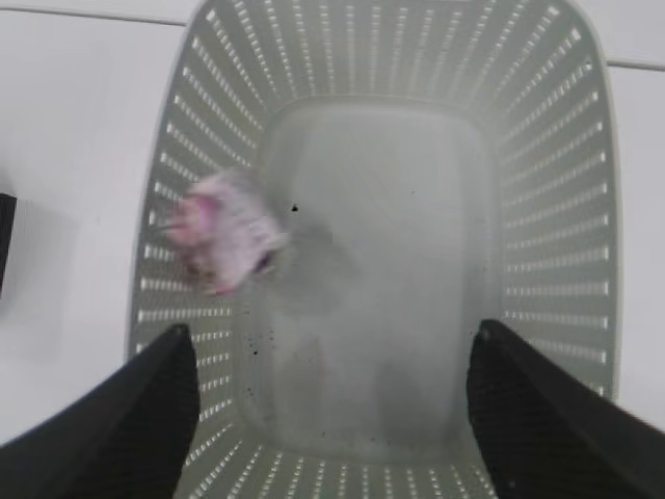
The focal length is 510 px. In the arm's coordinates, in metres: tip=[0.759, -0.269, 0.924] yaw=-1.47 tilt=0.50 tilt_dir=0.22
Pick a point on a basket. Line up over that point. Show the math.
Basket: pixel (426, 140)
Where the gripper would land: (342, 300)
Offset right in the picture ≈ 0.043 m
Offset up in the picture ≈ 0.081 m
Picture right, in the arm's axes = (cos(yaw), sin(yaw)) = (cos(-1.47), sin(-1.47)) = (0.101, -0.995)
Picture up, in the arm's axes = (-sin(yaw), cos(yaw)) = (0.995, 0.101)
Move = offset right × picture right + offset up × picture up = 0.043 × (0.101, -0.995) + 0.081 × (0.995, 0.101) = (0.085, -0.035) m
New position = tip + move = (0.759, -0.269) + (0.085, -0.035) = (0.844, -0.304) m
Distance to move = √(0.085² + (-0.035)²) = 0.092 m
Lined up before the move (within 0.02 m)? 0.092 ≥ 0.02, so no
